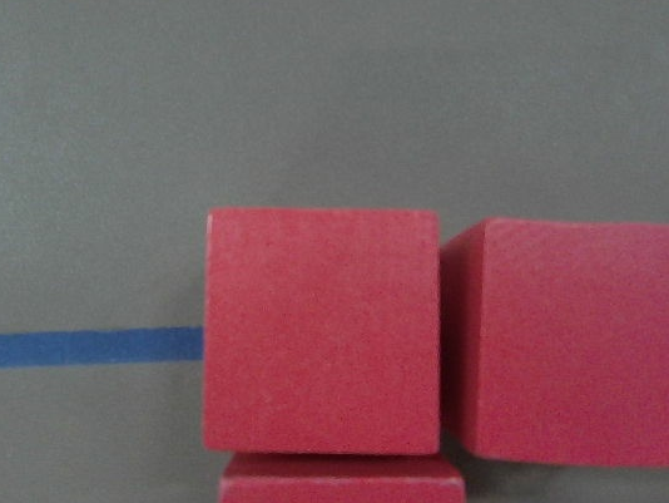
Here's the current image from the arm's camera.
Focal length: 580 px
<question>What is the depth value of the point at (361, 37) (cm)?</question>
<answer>I'd say 18.1 cm.</answer>
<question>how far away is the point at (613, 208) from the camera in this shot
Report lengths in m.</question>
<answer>The depth is 0.179 m.</answer>
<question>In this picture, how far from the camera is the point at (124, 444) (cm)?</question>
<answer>It's about 16.6 cm away.</answer>
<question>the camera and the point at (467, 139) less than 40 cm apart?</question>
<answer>yes</answer>
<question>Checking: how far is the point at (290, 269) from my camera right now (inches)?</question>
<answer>4.8 in, roughly.</answer>
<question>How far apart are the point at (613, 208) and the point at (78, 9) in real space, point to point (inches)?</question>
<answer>About 6.9 in, straight-line.</answer>
